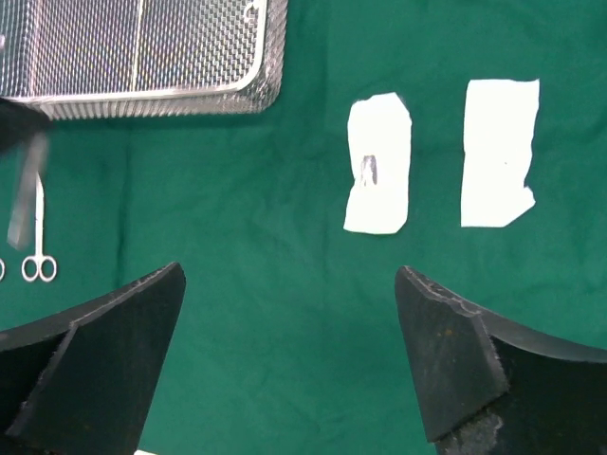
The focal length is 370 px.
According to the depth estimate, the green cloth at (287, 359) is 33.6 centimetres from the camera.
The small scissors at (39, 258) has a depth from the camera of 43.0 centimetres.
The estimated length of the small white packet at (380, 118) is 11.9 centimetres.
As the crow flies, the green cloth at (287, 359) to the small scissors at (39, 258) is 32.2 centimetres.
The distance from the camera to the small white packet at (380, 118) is 31.6 centimetres.
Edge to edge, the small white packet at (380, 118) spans 4.9 centimetres.
